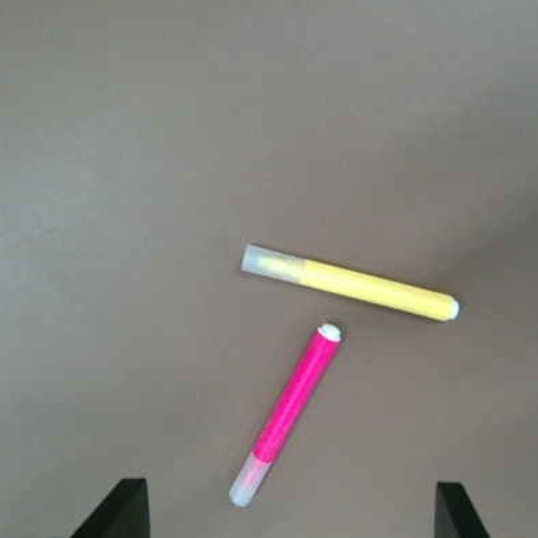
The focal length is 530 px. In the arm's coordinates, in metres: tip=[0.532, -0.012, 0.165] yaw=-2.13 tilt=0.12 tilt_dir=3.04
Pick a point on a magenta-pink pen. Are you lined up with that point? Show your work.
Magenta-pink pen: at (323, 345)
Going straight down, the gripper lands at: (296, 340)
Error right in the image ≈ 0.016 m
Error up in the image ≈ -0.002 m
Image right, in the arm's axes = (cos(yaw), sin(yaw)) = (cos(-2.13), sin(-2.13)) = (-0.531, -0.848)
Image up, in the arm's axes = (-sin(yaw), cos(yaw)) = (0.848, -0.531)
Move = error right · image right + error up · image up = 0.016 · (-0.531, -0.848) + (-0.002) · (0.848, -0.531) = (-0.010, -0.013) m
Target = tip + move = (0.532, -0.012) + (-0.010, -0.013) = (0.522, -0.025) m
Length of the move = √((-0.010)² + (-0.013)²) = 0.016 m
Lined up (within 0.02 m)? 0.016 < 0.02, so yes
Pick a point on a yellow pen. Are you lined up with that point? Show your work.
Yellow pen: at (342, 282)
Going straight down, the gripper lands at: (296, 340)
Error right in the image ≈ 0.029 m
Error up in the image ≈ 0.038 m
Image right, in the arm's axes = (cos(yaw), sin(yaw)) = (cos(-2.13), sin(-2.13)) = (-0.531, -0.848)
Image up, in the arm's axes = (-sin(yaw), cos(yaw)) = (0.848, -0.531)
Move = error right · image right + error up · image up = 0.029 · (-0.531, -0.848) + 0.038 · (0.848, -0.531) = (0.017, -0.045) m
Target = tip + move = (0.532, -0.012) + (0.017, -0.045) = (0.549, -0.057) m
Length of the move = √(0.017² + (-0.045)²) = 0.048 m
Lined up (within 0.02 m)? 0.048 ≥ 0.02, so no
